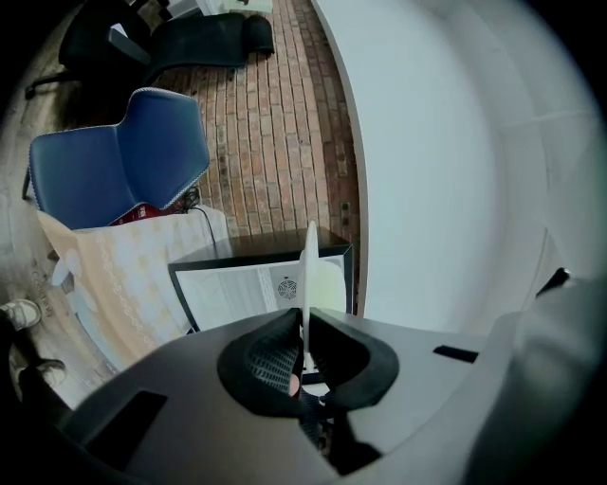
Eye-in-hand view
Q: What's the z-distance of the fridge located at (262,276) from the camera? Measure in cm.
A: 51.4 cm
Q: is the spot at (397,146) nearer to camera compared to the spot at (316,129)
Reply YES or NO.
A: YES
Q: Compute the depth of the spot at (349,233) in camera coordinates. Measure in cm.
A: 72.1 cm
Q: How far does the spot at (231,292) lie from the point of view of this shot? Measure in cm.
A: 52.2 cm
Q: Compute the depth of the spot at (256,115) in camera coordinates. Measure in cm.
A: 57.6 cm
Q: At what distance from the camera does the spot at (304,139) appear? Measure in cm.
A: 61.5 cm
